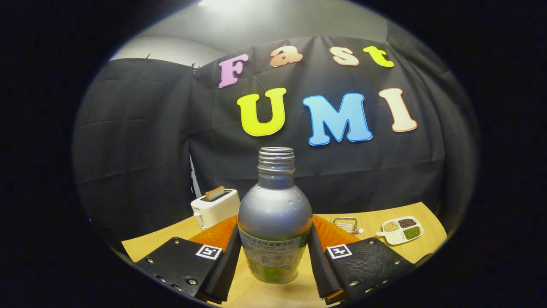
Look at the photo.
the open silver metal bottle located at (274, 205) z-depth	9.0 cm
farther target (the white toaster located at (215, 207), the surface at (369, 196))	the surface at (369, 196)
farther object (the surface at (236, 165) | the surface at (263, 215))	the surface at (236, 165)
the surface at (318, 116) z-depth	63.7 cm
